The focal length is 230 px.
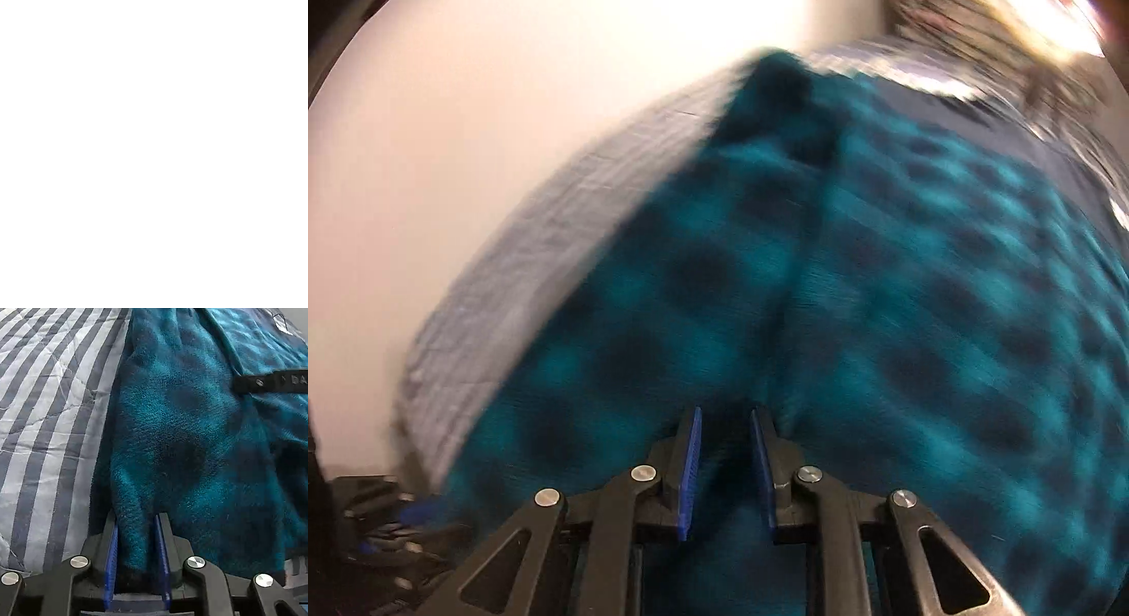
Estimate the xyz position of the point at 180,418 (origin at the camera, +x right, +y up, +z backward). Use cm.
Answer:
(1.7, 2.7, -14.0)

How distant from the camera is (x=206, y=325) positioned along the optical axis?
224mm

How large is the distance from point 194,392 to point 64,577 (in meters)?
0.142

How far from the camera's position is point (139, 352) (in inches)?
6.15

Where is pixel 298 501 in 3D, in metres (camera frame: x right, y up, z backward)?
(0.119, -0.032, -0.153)

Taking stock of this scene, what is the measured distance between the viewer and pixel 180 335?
0.189m

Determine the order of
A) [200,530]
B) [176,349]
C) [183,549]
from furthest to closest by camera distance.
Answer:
[176,349]
[200,530]
[183,549]

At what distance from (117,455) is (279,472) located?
127 mm

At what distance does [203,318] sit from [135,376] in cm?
16.4

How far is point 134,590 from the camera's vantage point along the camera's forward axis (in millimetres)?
100

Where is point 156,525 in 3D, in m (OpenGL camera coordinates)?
(0.002, -0.031, -0.107)

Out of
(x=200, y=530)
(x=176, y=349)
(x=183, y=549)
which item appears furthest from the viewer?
(x=176, y=349)

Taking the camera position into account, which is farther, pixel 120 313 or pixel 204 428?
pixel 120 313

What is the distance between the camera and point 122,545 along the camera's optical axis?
3.95 inches

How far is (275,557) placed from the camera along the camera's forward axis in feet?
0.408

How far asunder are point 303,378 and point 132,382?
0.135 meters

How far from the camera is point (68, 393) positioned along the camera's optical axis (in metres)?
0.153

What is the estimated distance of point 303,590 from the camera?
5.00 inches

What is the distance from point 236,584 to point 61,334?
0.822ft

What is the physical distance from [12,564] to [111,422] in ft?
0.336

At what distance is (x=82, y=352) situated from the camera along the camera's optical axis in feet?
0.598

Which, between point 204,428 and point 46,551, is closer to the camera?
point 46,551

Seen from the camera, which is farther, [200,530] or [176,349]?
[176,349]
